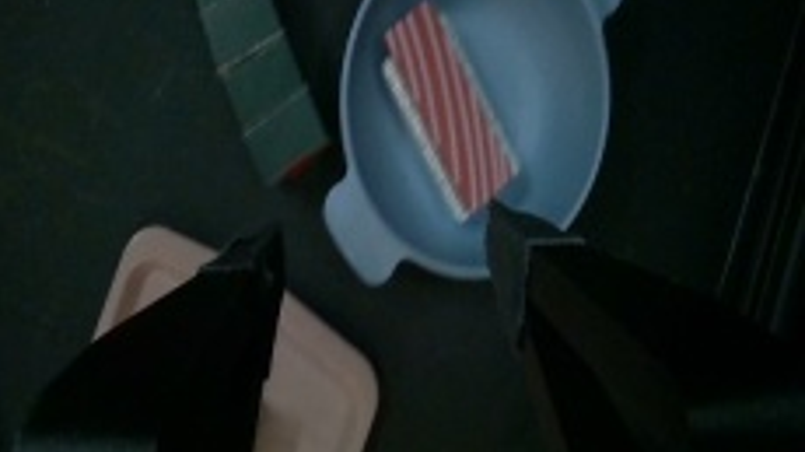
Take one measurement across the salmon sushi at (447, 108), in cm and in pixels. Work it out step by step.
True size ≈ 3.5 cm
Edge pixels: (411, 127), (480, 92)
Size in the image = √((480 − 411)² + (127 − 92)²) = 77 px
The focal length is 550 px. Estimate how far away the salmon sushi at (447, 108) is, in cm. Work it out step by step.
Distance from the camera = focal length × true size / size in the image = 550 × 3.5 / 77 = 25.0 cm
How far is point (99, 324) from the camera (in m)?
0.29
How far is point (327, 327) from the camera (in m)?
0.29
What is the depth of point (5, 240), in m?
0.30
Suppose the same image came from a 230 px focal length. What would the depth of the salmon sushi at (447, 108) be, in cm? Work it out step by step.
Distance from the camera = focal length × true size / size in the image = 230 × 3.5 / 77 = 10.5 cm
